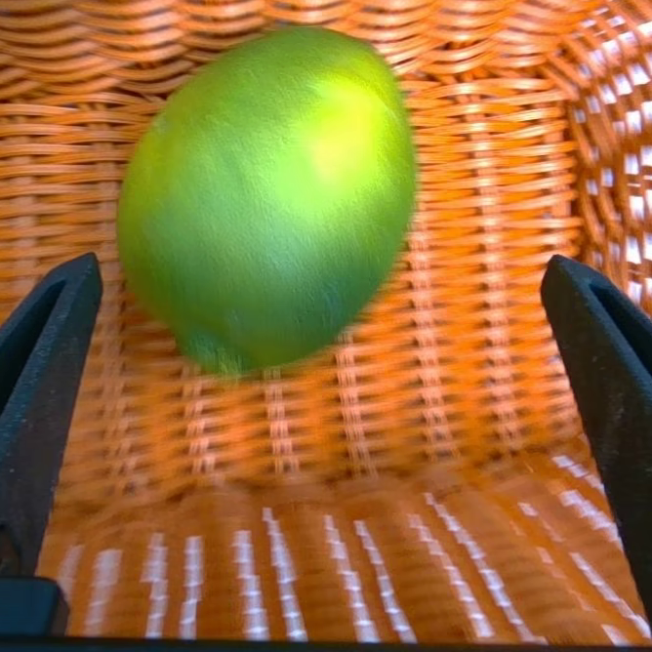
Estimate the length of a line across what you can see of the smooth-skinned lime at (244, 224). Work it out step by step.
Physical size ≈ 8.6 cm
Endpoints: (145, 307), (403, 94)
Size in pixels = sqrt((403 - 145)^2 + (307 - 94)^2) = 335 px
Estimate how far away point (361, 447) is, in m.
0.20
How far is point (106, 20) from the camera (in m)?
0.16
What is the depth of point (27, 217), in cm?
18.7
